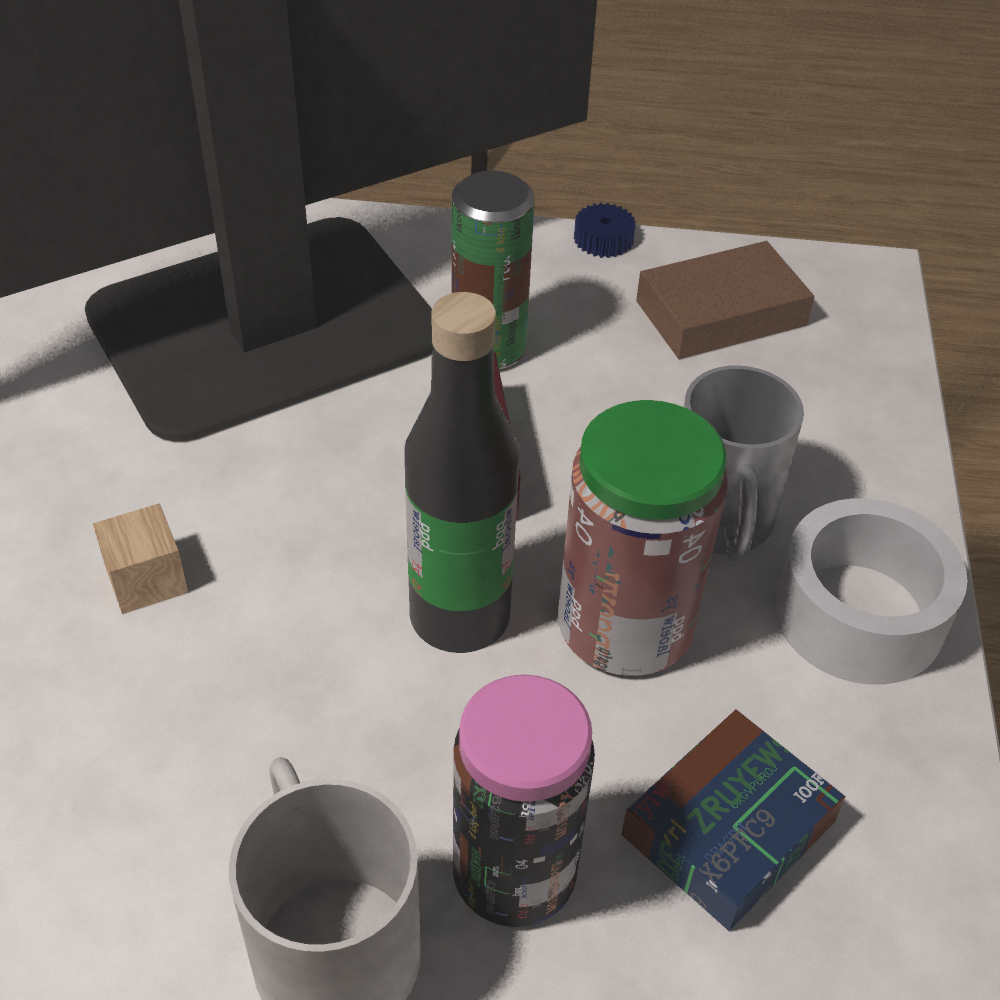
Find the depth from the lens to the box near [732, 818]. Approximately 691 millimetres
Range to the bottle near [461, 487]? Approximately 686 millimetres
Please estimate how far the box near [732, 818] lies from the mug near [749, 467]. Approximately 204 millimetres
